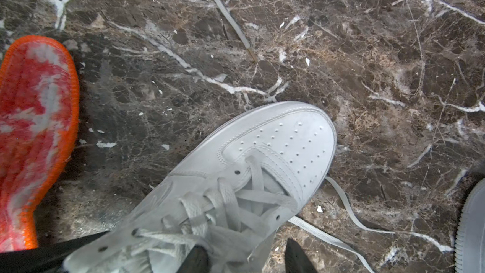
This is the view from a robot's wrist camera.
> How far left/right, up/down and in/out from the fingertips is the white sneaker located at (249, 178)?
right by 0.3 cm / up by 1.2 cm / forward by 4.2 cm
